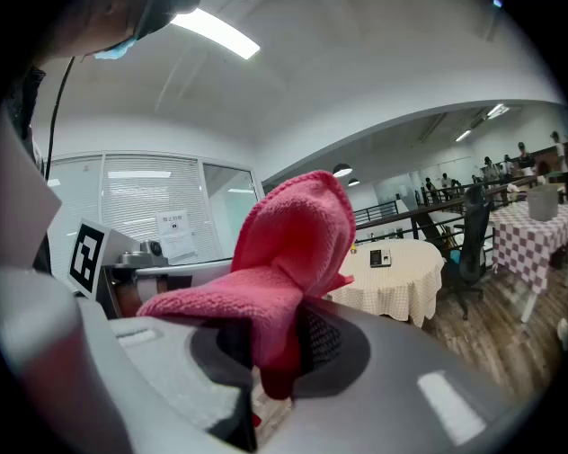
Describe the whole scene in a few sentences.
A grey gripper is holding a piece of fabric in a large indoor room with white walls and a wood-look floor. Behind it are tables with tablecloths, an office chair and a railing, with people in the background on the right. On the left there are windows with blinds and a black-and-white square marker.
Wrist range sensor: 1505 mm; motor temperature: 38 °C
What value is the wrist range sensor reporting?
The wrist range sensor is reporting 1505 mm.
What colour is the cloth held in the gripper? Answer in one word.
Pink
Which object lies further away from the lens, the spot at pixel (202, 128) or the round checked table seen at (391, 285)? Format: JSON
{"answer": "spot at pixel (202, 128)"}
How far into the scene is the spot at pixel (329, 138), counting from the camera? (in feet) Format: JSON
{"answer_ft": 6.1}
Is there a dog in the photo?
No, there is no dog in view.
